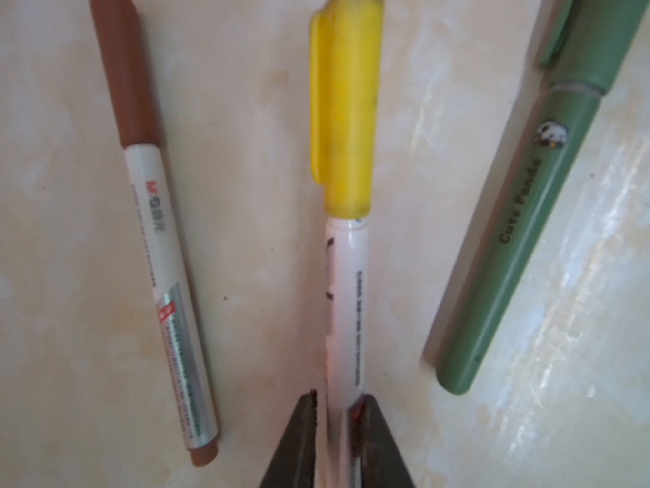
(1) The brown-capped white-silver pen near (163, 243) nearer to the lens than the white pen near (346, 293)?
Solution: no
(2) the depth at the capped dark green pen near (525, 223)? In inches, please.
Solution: 3.2 in
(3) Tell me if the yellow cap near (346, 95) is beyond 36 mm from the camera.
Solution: yes
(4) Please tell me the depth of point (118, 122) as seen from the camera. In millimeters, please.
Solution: 101 mm
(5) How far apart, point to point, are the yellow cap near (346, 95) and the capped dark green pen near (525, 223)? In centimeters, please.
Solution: 5.5 cm
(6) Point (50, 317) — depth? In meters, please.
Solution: 0.130 m
